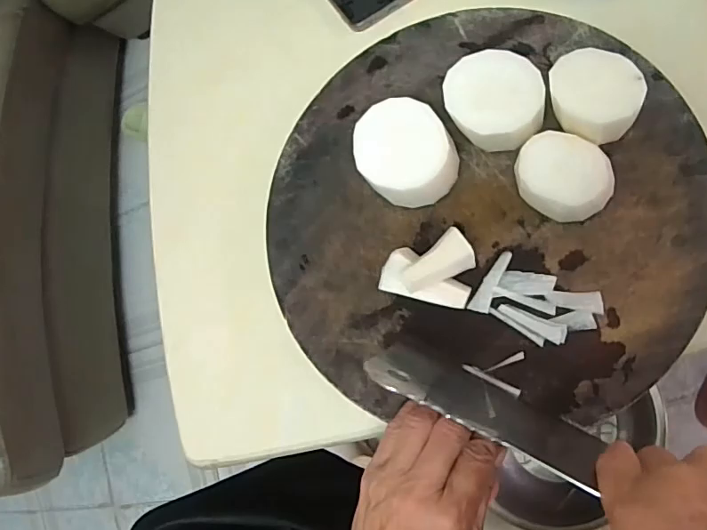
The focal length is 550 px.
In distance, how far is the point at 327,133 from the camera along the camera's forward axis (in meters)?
0.40

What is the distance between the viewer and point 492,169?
1.138 feet

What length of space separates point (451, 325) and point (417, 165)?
101mm

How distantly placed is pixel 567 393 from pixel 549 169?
133 mm

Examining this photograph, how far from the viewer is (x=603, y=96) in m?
0.29

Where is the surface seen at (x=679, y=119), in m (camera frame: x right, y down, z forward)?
(0.209, -0.102, 0.306)

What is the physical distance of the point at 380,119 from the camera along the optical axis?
13.22 inches

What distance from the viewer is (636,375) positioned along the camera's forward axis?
29.0 centimetres

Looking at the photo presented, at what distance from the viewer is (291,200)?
39.2 cm

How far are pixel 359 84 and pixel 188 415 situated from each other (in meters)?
0.30

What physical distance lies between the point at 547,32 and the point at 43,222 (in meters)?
0.91

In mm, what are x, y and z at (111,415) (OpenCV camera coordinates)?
(-448, 259, 902)

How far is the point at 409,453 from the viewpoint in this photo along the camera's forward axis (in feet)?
0.92

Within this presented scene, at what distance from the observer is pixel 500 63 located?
0.32m

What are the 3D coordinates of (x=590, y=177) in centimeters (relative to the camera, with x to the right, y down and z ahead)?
(13.6, -5.3, 29.5)

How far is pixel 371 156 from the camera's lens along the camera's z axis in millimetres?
335
